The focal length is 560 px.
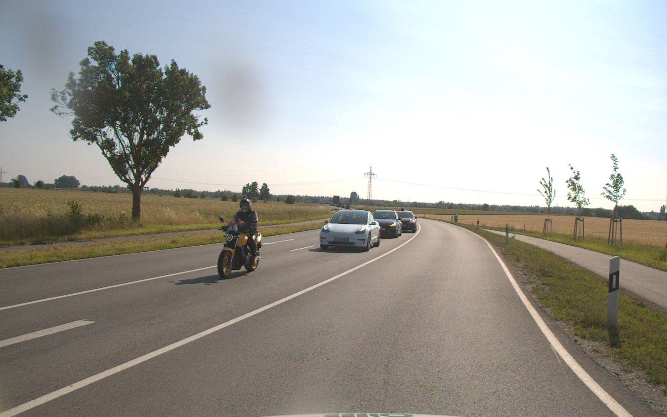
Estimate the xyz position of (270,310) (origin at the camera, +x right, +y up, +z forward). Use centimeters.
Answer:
(-100, -147, 820)

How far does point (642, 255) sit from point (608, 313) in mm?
19718

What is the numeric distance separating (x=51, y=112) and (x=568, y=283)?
1014 inches

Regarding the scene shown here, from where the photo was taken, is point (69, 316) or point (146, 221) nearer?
point (69, 316)

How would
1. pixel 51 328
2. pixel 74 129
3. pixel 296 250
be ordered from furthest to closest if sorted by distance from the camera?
pixel 74 129, pixel 296 250, pixel 51 328

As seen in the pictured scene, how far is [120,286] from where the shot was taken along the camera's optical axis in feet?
33.5

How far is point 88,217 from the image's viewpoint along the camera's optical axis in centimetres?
3007

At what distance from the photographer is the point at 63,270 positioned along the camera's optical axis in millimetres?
12637

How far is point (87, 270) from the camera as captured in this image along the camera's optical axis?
12.7 metres

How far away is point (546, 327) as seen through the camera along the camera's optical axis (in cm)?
769

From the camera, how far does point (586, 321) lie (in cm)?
814

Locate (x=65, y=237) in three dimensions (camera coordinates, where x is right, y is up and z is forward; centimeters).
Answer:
(-1219, -137, 2495)

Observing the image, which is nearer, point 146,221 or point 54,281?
point 54,281

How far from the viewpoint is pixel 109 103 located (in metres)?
30.5

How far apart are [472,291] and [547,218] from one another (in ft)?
155

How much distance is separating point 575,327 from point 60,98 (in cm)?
2769

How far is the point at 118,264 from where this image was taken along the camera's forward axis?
1414cm

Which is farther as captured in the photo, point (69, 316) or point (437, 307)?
point (437, 307)

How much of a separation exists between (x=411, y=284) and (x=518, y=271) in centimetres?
503

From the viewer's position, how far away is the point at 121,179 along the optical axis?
32.4m

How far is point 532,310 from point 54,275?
9.44 meters

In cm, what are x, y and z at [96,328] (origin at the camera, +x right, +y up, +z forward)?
(-293, -142, 676)

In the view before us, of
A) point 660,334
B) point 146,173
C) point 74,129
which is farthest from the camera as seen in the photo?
point 146,173
